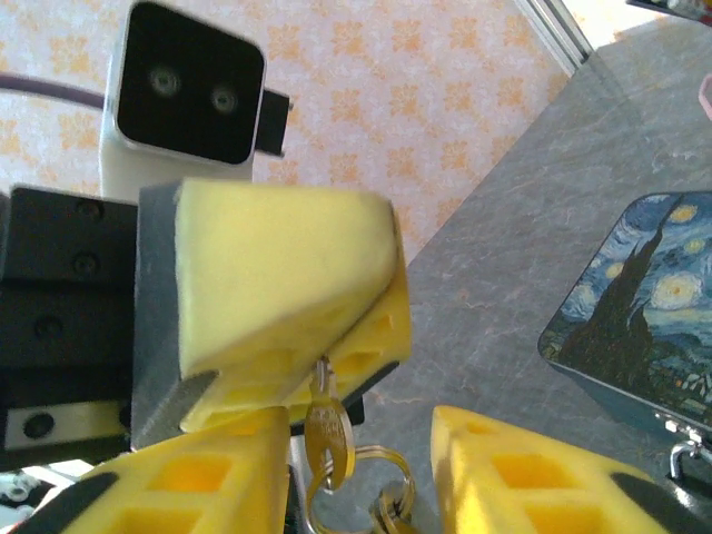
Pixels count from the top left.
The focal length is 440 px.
Operator: The small silver hook @ [680, 451]: still ahead of the fingertips after they advance 10 cm in the direction they face?
Robot: No.
Operator: what sideways move puts the gripper in line with the key @ [325, 427]? Give it in centimeters. Count right as positive.
Robot: -0.7
Operator: how to center the jaws on the small silver hook @ [680, 451]? left or right, up or down, how much
Give it in centimeters. Use signs: + is right and up.
Robot: 15.1, -9.6
